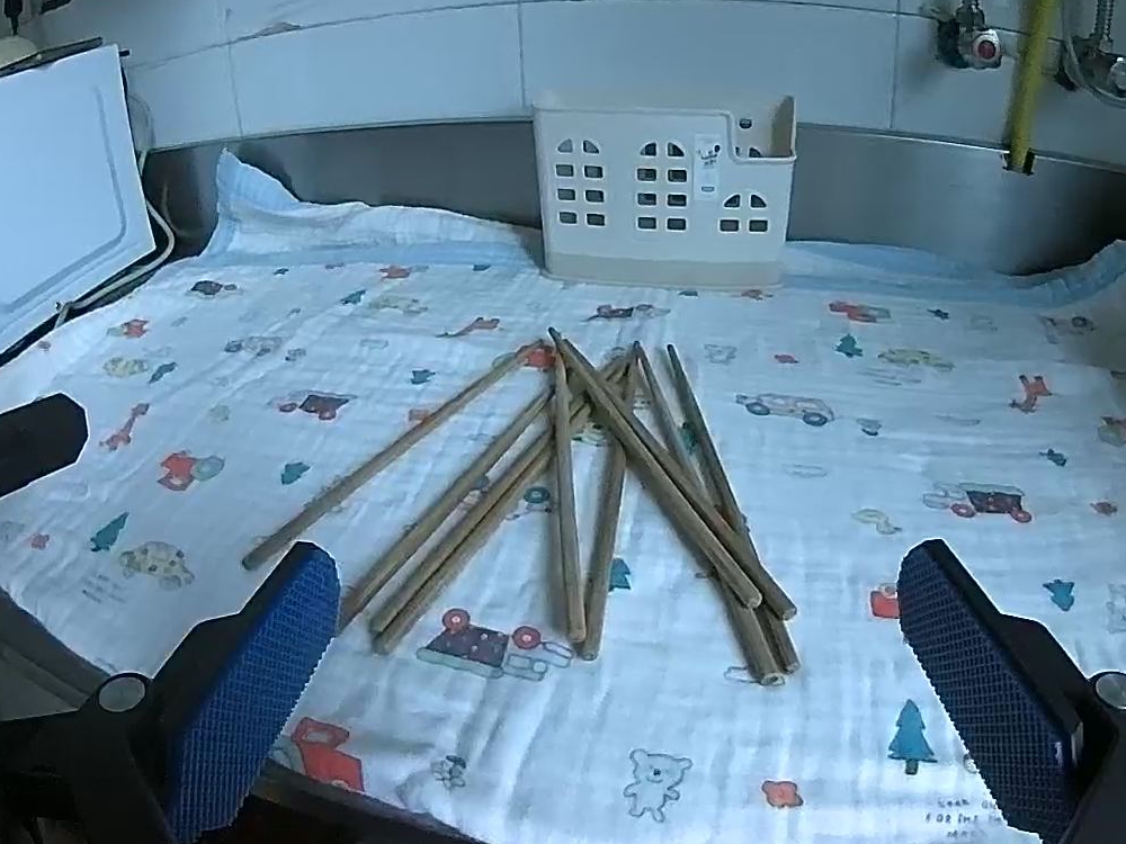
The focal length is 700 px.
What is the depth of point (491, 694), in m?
0.23
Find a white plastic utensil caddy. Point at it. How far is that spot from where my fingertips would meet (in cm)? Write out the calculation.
Where the fingertips would meet: pixel (618, 544), depth ≈ 12.9 cm
White plastic utensil caddy: pixel (649, 195), depth ≈ 49.9 cm
Ahead = object depth − fingertip depth = 49.9 − 12.9 = 37.0 cm
Right of the fingertips ≈ 2.6 cm
Down from the fingertips ≈ -15.3 cm
Straight-line distance = √(ahead² + right² + down²) = √(37.0² + 2.6² + (-15.3)²) = 40.1 cm
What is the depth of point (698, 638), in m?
0.25
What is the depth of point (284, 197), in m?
0.63
